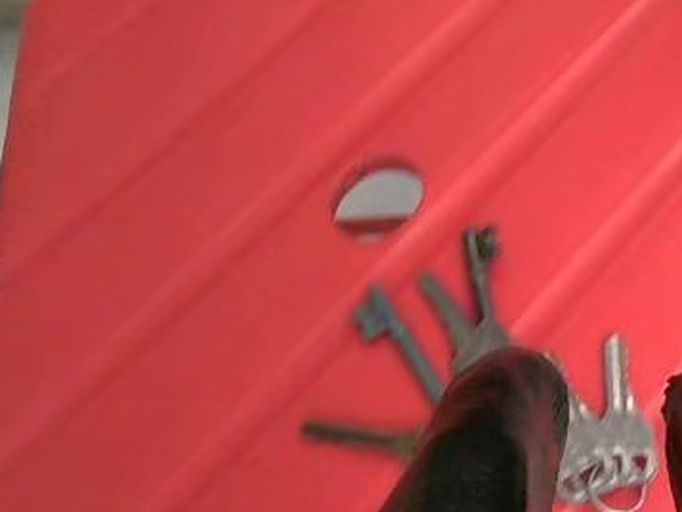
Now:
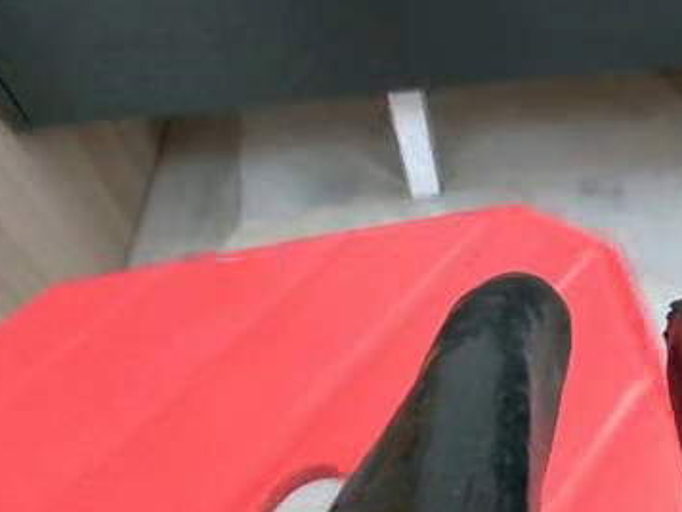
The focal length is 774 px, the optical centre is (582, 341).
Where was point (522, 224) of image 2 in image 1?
out of view
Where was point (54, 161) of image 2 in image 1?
out of view
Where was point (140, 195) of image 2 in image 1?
out of view
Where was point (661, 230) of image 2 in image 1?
out of view
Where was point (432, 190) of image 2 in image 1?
out of view
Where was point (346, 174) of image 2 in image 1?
out of view
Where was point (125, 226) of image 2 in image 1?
out of view
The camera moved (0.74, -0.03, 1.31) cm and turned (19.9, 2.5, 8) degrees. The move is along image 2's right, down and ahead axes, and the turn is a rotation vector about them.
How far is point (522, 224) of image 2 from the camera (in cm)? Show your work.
In image 1: out of view, so can't triangulate
Depth ≈ 33.3 cm
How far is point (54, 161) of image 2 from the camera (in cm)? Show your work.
In image 1: out of view, so can't triangulate
Depth ≈ 80.4 cm
